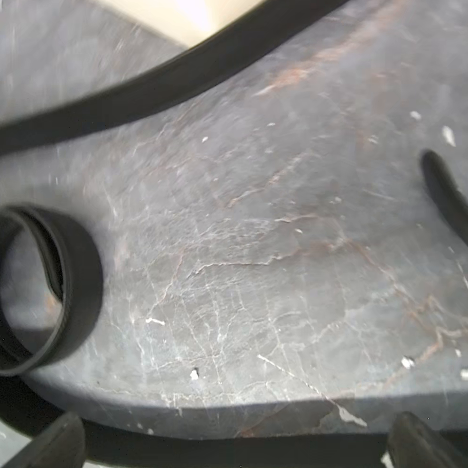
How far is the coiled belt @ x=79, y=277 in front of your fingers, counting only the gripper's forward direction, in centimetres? approximately 11.2 cm
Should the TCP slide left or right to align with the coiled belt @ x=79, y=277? left
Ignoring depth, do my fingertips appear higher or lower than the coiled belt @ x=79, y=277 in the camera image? lower
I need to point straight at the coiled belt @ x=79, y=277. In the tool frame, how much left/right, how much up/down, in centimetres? 10.5 cm left / 2.1 cm down
